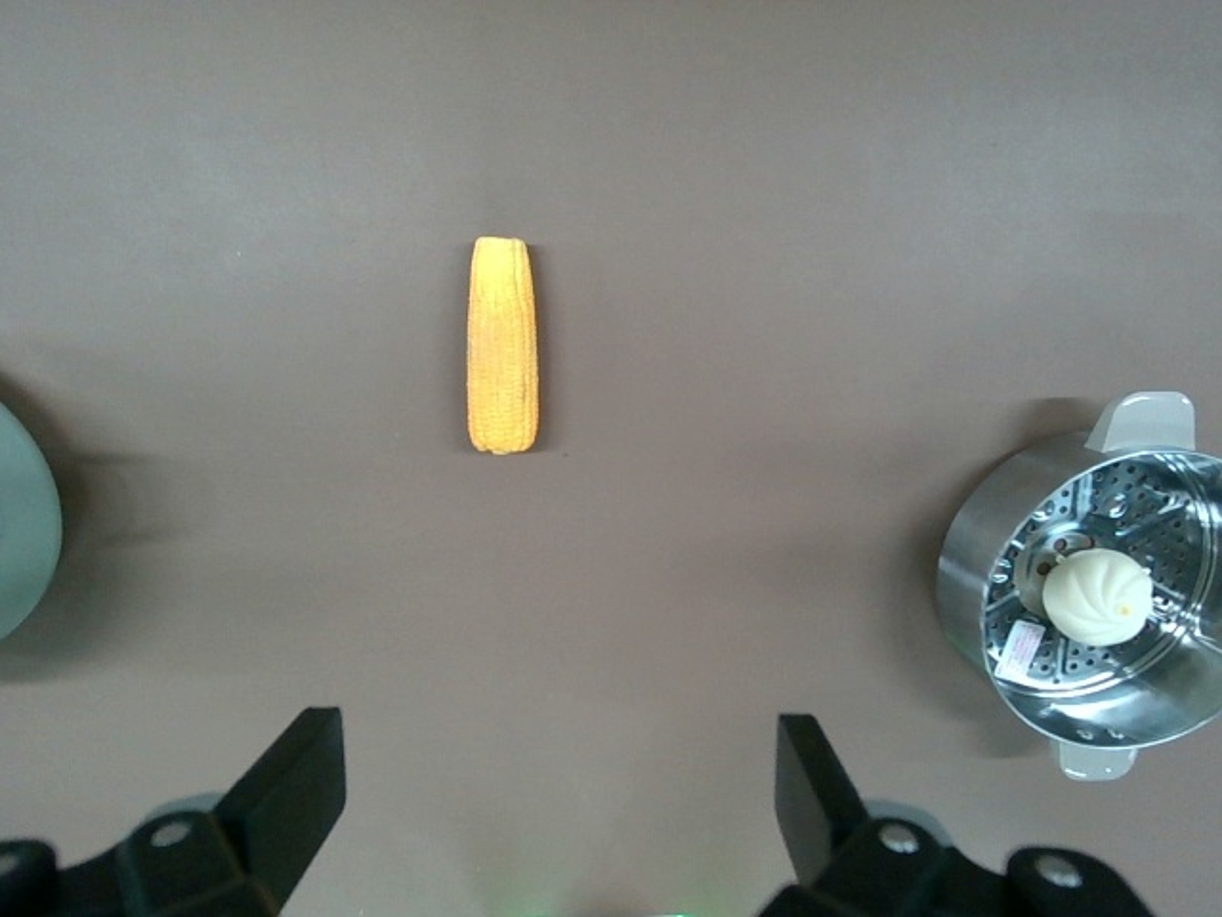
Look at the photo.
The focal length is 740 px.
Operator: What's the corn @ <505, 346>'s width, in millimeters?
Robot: About 50 mm, judging by the image.
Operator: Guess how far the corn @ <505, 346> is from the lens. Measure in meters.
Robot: The camera is 0.519 m from the corn @ <505, 346>.
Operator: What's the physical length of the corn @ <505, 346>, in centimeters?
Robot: 15.3 cm end to end.
